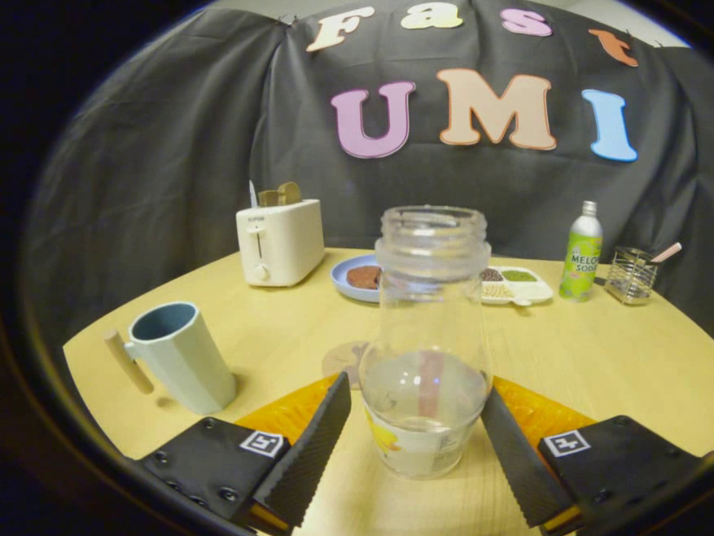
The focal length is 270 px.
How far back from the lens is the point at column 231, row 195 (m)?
0.945 meters.
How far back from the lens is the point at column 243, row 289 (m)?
0.512 meters.
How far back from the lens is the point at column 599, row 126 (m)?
0.402 meters.
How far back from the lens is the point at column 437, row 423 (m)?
0.089 meters.
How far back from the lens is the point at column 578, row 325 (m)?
0.265 meters.
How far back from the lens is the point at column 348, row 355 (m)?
0.288 meters.
